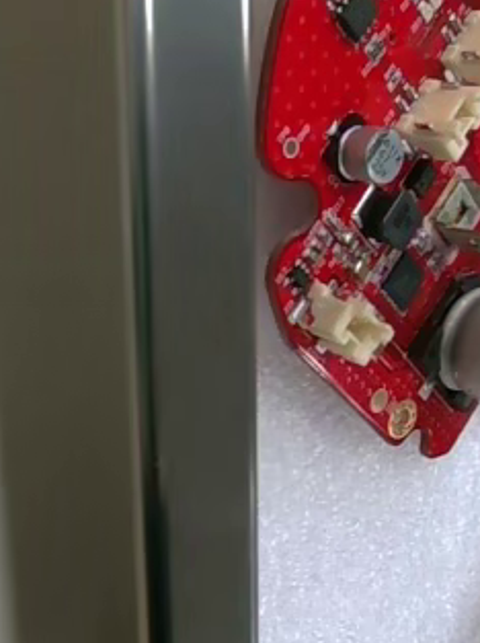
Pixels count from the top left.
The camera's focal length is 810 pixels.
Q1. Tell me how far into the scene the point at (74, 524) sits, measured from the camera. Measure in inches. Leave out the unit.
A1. 4.2

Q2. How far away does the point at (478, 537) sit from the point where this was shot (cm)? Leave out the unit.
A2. 18.9

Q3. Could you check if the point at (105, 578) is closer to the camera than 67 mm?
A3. No

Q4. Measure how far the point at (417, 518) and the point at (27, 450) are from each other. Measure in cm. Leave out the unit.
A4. 10.0

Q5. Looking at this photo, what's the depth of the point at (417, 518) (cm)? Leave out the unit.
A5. 17.3

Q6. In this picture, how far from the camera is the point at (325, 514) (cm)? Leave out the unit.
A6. 15.4

